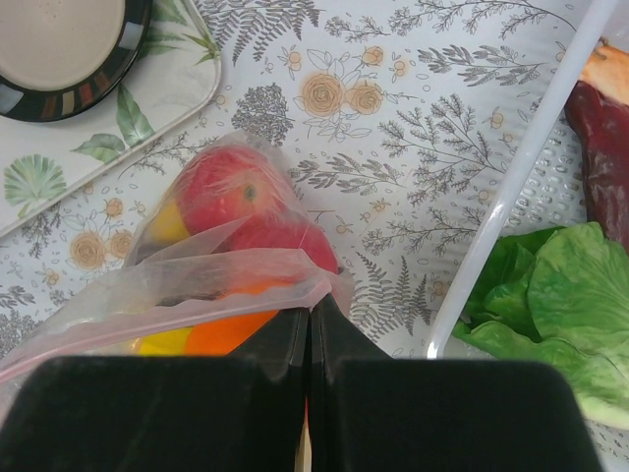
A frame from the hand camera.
1. Camera-to-spot at (447, 331) range?
Approx. 26.4 cm.
2. Could you estimate how far the spot at (479, 402) is from the camera?
Approx. 3.1 cm.
3. Checking: how far is the spot at (155, 47) from my camera right now?
Approx. 36.8 cm.
4. I want to know how far the spot at (468, 156) is from the camera.
Approx. 35.2 cm.
